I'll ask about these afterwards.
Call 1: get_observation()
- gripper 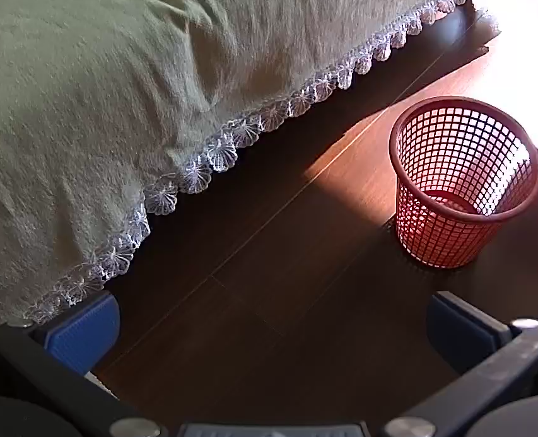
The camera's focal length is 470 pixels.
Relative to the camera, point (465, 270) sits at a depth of seventy-one centimetres.
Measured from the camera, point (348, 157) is eighty-four centimetres away.
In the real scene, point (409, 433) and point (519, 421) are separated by two centimetres, point to point.
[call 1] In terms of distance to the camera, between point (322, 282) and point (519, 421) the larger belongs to point (322, 282).
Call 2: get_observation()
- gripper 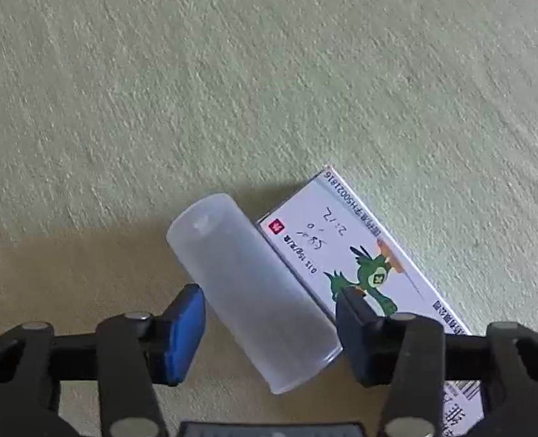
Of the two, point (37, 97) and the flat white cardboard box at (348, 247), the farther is point (37, 97).
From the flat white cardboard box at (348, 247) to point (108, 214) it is twelve centimetres.
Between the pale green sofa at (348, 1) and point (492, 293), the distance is seventeen centimetres.
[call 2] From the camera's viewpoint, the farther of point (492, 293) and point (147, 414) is point (492, 293).
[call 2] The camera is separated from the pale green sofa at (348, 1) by twenty-four centimetres.
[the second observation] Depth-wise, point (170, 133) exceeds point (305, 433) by sixteen centimetres.
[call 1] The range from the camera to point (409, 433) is six centimetres.
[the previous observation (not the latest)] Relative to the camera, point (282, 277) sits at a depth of seventy-three centimetres.
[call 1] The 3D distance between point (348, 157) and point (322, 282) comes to twenty-five centimetres.
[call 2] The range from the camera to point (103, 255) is twenty-two centimetres.
